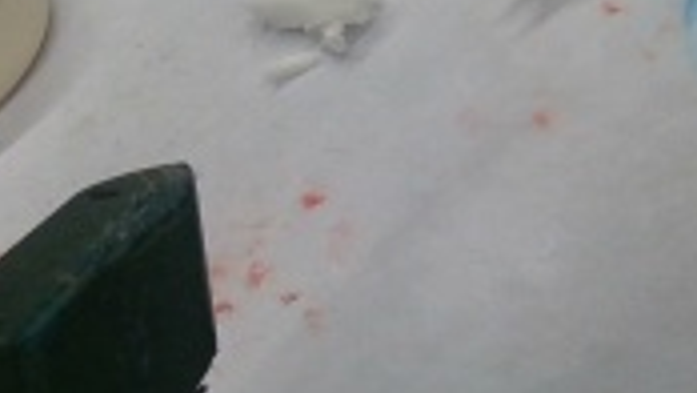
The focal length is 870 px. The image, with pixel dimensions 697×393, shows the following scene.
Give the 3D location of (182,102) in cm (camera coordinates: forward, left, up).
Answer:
(19.9, 3.5, 2.0)

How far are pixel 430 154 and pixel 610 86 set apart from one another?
0.117 feet

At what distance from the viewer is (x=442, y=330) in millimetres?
142

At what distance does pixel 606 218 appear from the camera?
0.465ft

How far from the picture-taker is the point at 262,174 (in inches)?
7.00

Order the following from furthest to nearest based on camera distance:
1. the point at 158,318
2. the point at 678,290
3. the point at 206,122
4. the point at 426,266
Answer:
1. the point at 206,122
2. the point at 426,266
3. the point at 678,290
4. the point at 158,318

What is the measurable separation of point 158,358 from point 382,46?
108 mm

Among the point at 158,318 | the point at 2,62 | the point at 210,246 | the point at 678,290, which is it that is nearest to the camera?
the point at 158,318

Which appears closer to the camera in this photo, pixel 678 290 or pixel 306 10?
pixel 678 290

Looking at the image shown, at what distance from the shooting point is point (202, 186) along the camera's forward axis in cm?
18.2

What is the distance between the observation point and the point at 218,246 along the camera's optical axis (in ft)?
0.56

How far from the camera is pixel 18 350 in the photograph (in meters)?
0.07

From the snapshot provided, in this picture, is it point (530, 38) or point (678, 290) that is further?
point (530, 38)

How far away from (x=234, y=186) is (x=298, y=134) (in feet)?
0.05

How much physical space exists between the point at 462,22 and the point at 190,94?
0.06 m

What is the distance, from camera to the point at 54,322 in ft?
0.25

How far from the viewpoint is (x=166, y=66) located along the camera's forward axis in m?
0.21

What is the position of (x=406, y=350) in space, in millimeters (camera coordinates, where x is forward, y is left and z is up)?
(142, -10, -25)

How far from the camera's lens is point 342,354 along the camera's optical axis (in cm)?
14.7

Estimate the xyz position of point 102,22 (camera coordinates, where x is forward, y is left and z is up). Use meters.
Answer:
(0.228, 0.058, 0.042)

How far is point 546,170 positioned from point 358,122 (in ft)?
0.14

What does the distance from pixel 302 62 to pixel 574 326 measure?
8.9cm

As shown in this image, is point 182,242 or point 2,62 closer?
point 182,242
